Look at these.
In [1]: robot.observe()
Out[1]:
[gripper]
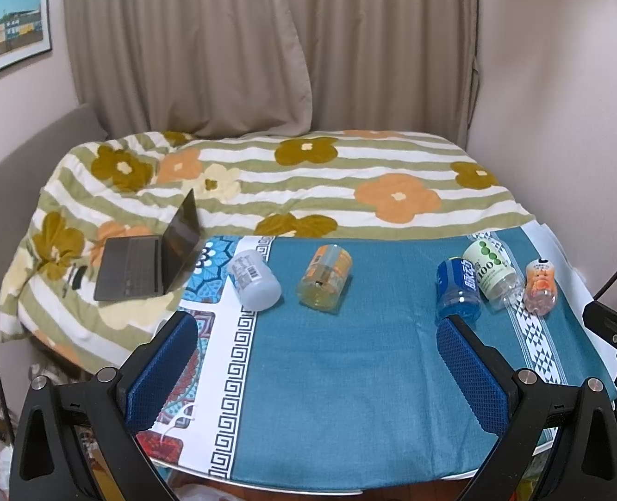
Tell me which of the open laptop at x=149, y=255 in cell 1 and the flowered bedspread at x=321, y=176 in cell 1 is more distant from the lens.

The flowered bedspread

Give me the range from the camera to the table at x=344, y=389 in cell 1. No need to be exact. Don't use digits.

Three hundred twenty-one millimetres

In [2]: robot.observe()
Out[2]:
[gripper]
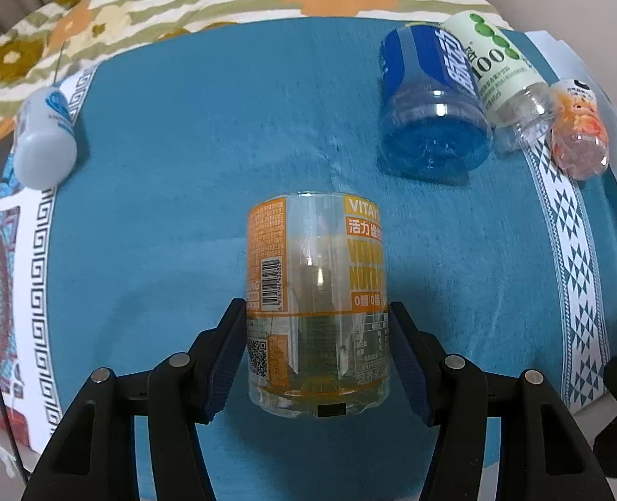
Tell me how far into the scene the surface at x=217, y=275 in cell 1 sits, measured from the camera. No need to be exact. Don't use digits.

Four hundred seventy millimetres

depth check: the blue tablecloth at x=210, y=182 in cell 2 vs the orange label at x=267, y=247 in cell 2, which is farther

The blue tablecloth

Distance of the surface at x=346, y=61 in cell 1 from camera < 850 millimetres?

No

